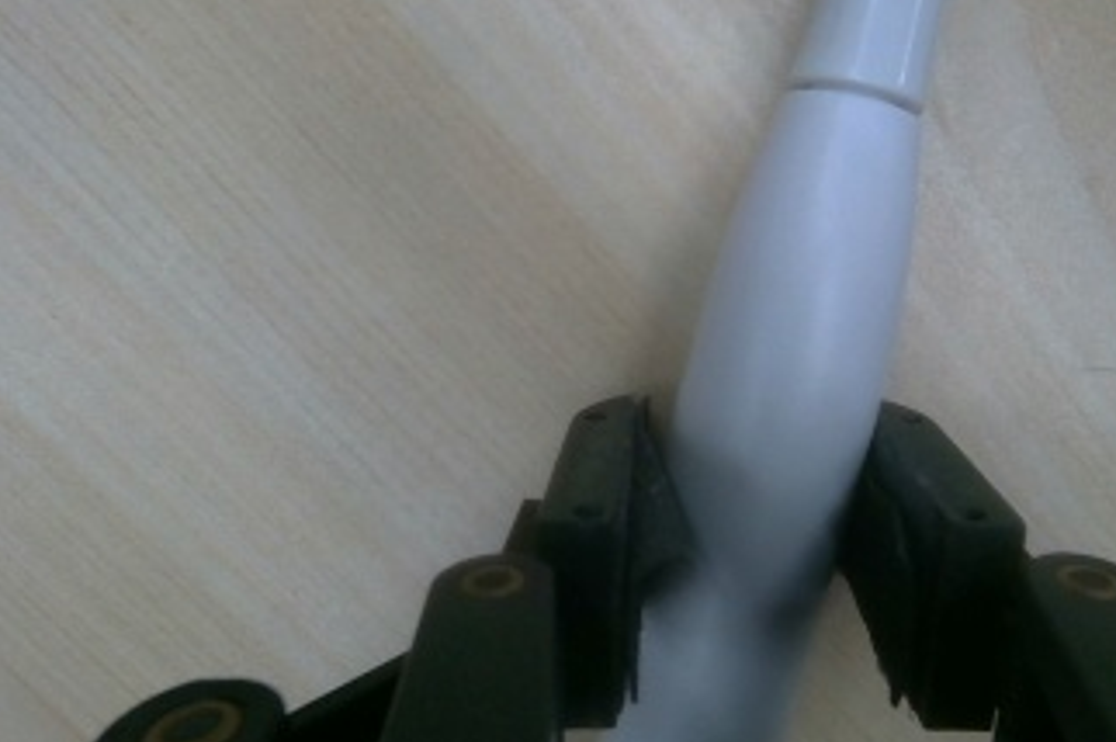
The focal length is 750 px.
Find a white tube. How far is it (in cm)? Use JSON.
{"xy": [795, 331], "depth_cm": 7.8}
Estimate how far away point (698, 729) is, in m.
0.086
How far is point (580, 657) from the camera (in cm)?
7.2
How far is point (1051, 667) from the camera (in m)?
0.061
